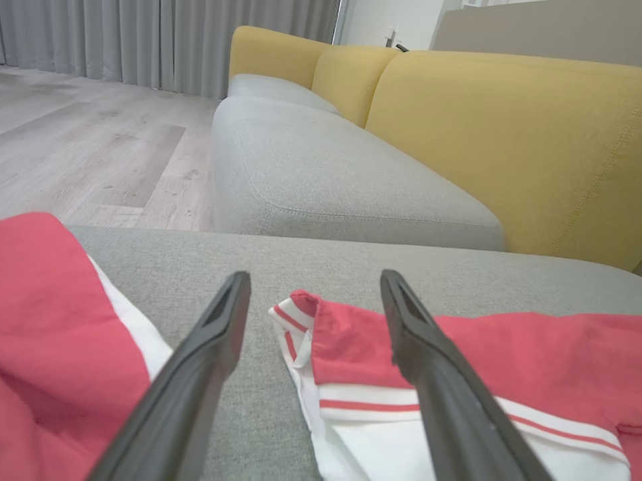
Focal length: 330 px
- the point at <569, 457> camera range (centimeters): 14.8
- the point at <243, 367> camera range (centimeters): 17.7
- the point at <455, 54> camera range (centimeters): 110.7
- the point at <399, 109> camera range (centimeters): 129.0
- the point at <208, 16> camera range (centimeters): 297.9
